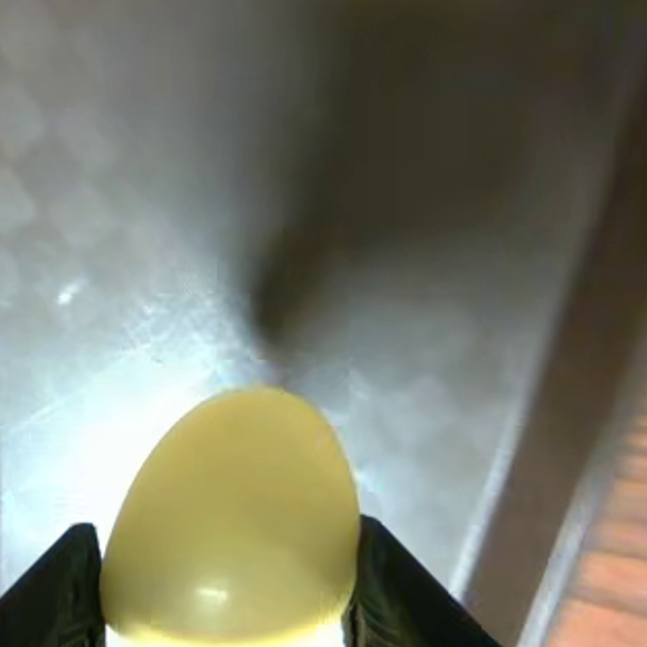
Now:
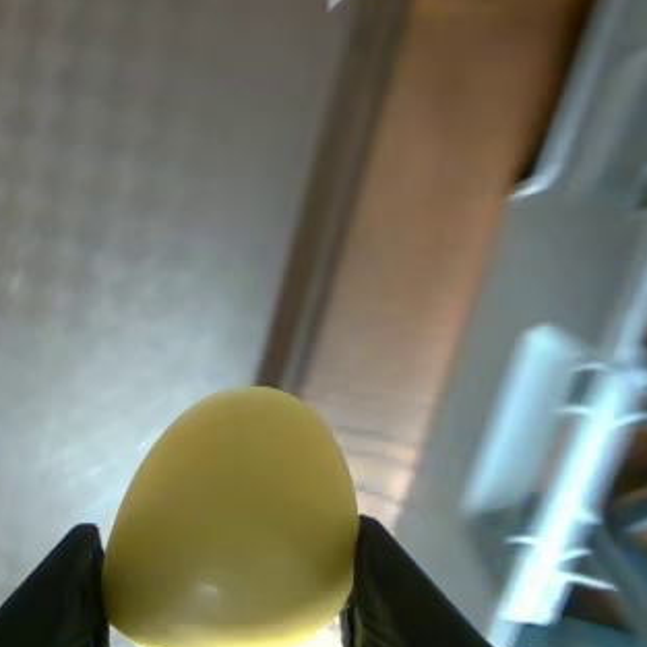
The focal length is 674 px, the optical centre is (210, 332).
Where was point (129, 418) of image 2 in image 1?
hidden
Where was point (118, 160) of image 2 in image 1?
[260, 58]
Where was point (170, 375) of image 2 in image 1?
[350, 445]
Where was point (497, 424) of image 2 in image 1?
out of view
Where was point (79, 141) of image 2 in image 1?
[185, 26]
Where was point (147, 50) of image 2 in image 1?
out of view
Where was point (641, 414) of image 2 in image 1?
out of view
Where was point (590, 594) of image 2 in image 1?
out of view
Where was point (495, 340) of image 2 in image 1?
out of view
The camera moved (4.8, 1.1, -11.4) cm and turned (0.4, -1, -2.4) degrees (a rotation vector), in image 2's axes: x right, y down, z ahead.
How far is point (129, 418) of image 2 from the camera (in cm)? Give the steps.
Match in image 1: hidden, so can't triangulate
Depth by eye ≈ 26.8 cm
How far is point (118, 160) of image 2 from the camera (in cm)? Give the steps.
Match in image 1: (260, 58)
Lens distortion: small
With the camera's turn undone = (260, 58) rotated by (-0.4, 1, 2.4) degrees = (283, 66)
Disparity in x = 283 - 118 = 165 px
Pixels from centre = 283 - 210 = 73 px
Depth = (focal length * move right - pixels from centre * move ahead) / disparity = (674 * 4.8 - 73 * (-11.4)) / 165 = (3235.2 - (-832.2)) / 165 = 4067.4 / 165 = 24.7 cm
